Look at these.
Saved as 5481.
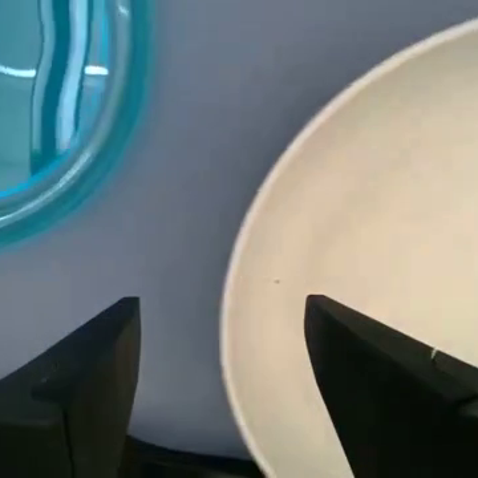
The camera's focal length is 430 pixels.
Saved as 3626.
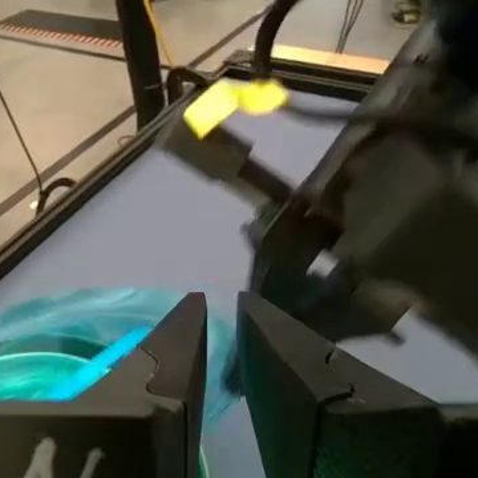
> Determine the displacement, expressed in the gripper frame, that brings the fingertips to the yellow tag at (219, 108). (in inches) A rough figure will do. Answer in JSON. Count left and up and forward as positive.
{"left_in": 0, "up_in": 2, "forward_in": 3}
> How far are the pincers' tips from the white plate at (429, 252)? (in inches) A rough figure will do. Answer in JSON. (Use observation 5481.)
{"result_in": 4}
